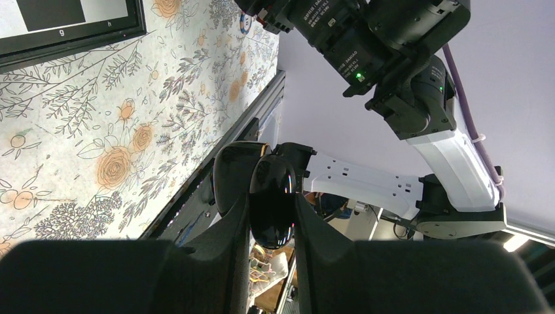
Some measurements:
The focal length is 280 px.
**Determine whether the spot at x=173, y=14 is located at a distance greater than 64 centimetres from the camera.**
nope

**What's the range from the camera to the spot at x=291, y=150 in cm?**
51

**What depth does the camera see the spot at x=530, y=219 at in cm?**
81

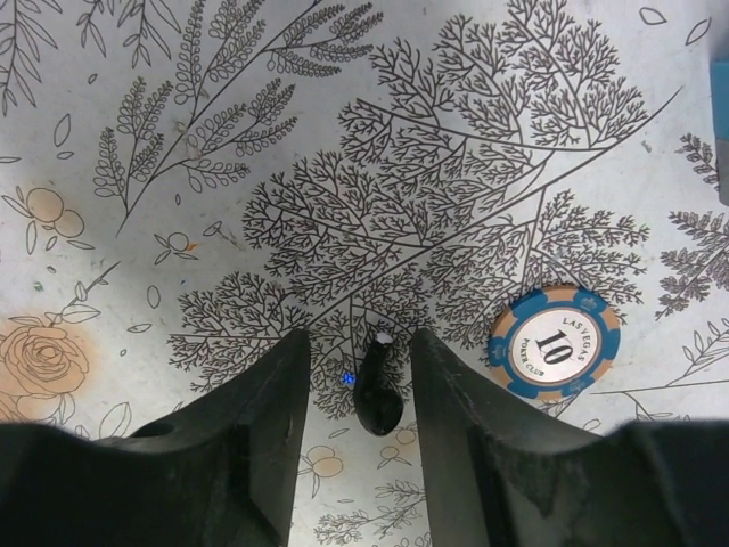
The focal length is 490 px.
**Determine whether the spot at x=252, y=290 is located at a distance greater than 6 centimetres from the camera.**
yep

**What's the range from the camera to the spot at x=256, y=388 in cm?**
10

**What depth does the camera see the spot at x=489, y=34 at in cm?**
12

